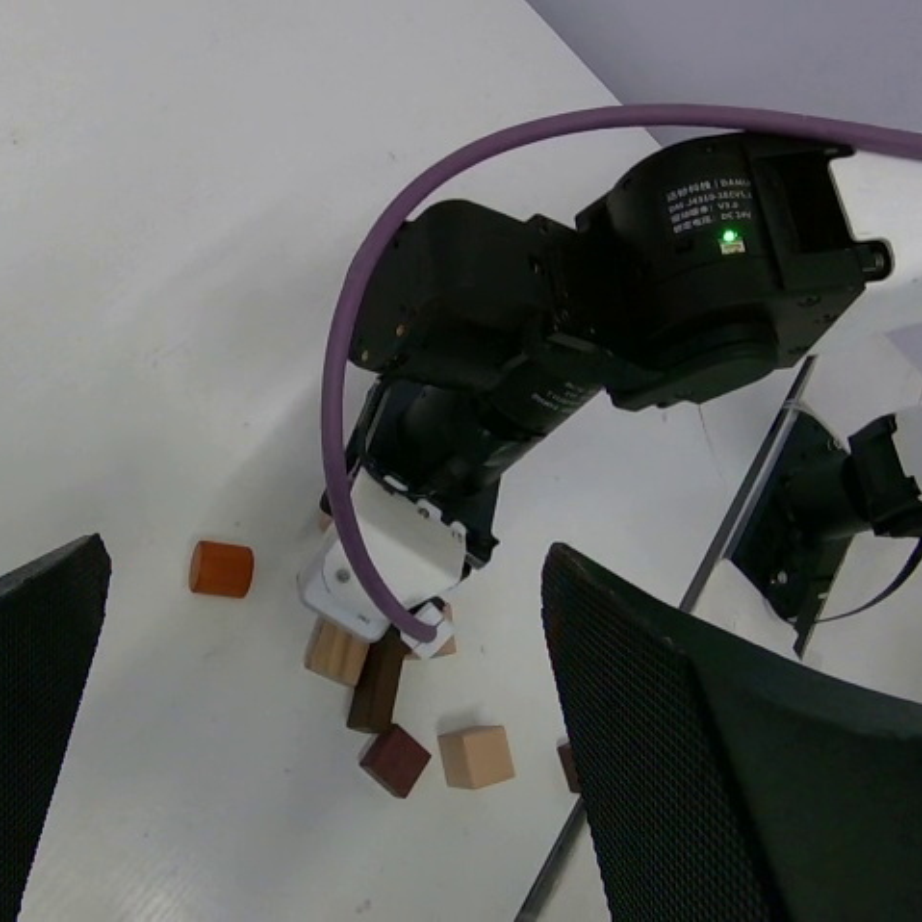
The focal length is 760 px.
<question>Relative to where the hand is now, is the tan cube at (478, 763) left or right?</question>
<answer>right</answer>
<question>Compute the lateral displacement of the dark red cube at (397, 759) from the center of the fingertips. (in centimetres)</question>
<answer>right: 3.2 centimeters</answer>
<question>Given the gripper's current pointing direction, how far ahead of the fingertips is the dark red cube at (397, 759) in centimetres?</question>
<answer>6.2 centimeters</answer>
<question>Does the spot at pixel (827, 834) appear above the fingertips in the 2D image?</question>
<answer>no</answer>
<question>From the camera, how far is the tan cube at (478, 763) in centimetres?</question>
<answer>43.2 centimeters</answer>
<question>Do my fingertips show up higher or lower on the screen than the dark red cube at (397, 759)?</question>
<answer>higher</answer>
